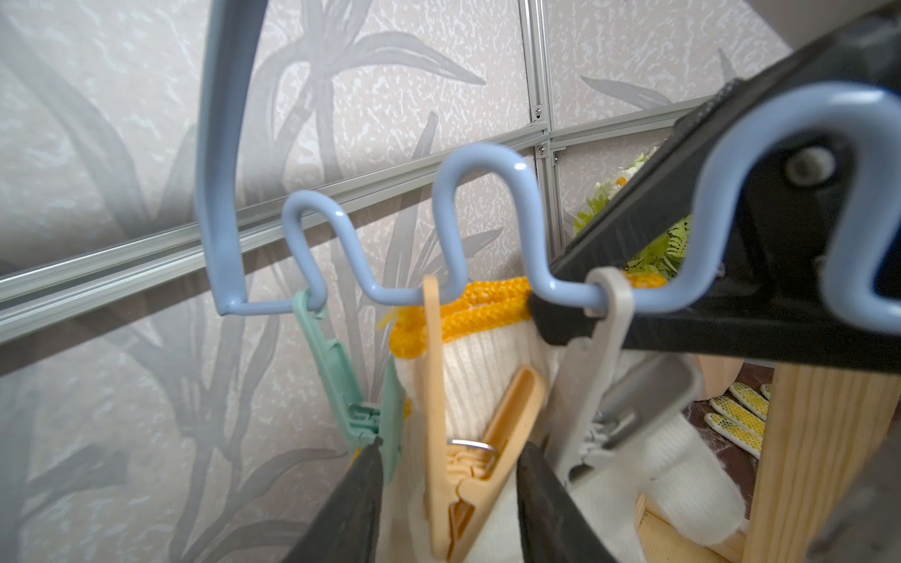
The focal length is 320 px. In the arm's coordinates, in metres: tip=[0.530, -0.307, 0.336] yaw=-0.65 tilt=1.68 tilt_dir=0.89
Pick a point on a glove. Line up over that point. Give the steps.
Glove: pixel (487, 370)
Spot straight below the gripper: (449, 458)
Gap right in the picture ≈ 0.017 m
Gap up in the picture ≈ 0.007 m
Picture right, in the arm's axes = (cos(yaw), sin(yaw)) = (cos(-0.65), sin(-0.65)) = (0.796, -0.605)
Picture up, in the arm's axes = (-sin(yaw), cos(yaw)) = (0.605, 0.796)
Move = gap right · picture right + gap up · picture up = 0.017 · (0.796, -0.605) + 0.007 · (0.605, 0.796) = (0.018, -0.005) m
Target = tip + move = (0.530, -0.307) + (0.018, -0.005) = (0.548, -0.312) m
Length of the move = √(0.018² + (-0.005)²) = 0.019 m
Lined up before the move (within 0.02 m)? 0.019 < 0.02, so yes
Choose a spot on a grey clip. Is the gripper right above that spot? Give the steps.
Grey clip: pixel (605, 351)
Spot straight below the gripper: (449, 458)
Gap right in the picture ≈ 0.046 m
Gap up in the picture ≈ -0.005 m, after correcting for the viewing angle (in raw pixels, the point is above the landing spot)
Picture right, in the arm's axes = (cos(yaw), sin(yaw)) = (cos(-0.65), sin(-0.65)) = (0.796, -0.605)
Picture up, in the arm's axes = (-sin(yaw), cos(yaw)) = (0.605, 0.796)
Move = gap right · picture right + gap up · picture up = 0.046 · (0.796, -0.605) + (-0.005) · (0.605, 0.796) = (0.034, -0.032) m
Target = tip + move = (0.530, -0.307) + (0.034, -0.032) = (0.564, -0.339) m
Length of the move = √(0.034² + (-0.032)²) = 0.047 m
Lined up (within 0.02 m)? 0.047 ≥ 0.02, so no
